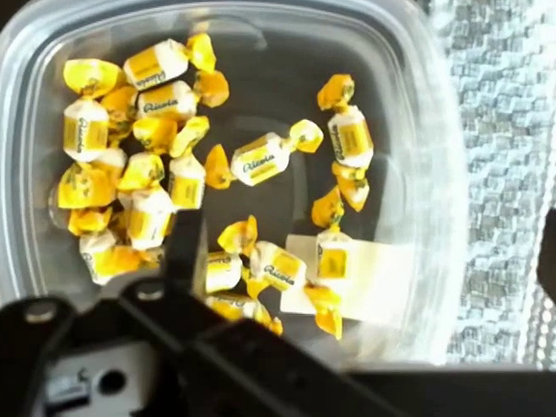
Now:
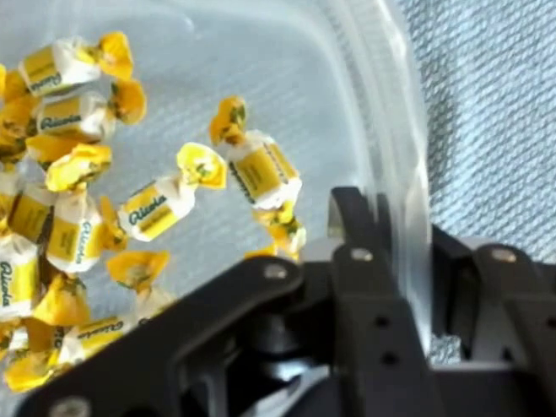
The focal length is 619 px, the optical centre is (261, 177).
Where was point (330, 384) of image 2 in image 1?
on the gripper
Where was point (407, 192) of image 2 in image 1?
moved
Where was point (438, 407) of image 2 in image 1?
on the gripper
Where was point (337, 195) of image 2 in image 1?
moved
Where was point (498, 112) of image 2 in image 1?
out of view
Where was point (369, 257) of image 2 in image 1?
on the gripper
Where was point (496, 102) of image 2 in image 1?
out of view
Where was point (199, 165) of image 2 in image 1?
moved
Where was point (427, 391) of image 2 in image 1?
on the gripper
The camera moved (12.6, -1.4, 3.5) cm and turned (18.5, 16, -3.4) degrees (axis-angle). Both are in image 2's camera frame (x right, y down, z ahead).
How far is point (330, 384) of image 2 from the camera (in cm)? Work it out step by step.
Same point in image 1: it moves with the camera, so can't triangulate
Estimated depth ~ 9.5 cm
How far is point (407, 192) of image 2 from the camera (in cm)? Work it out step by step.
Same point in image 1: it moved, so can't triangulate
Estimated depth ~ 15.5 cm
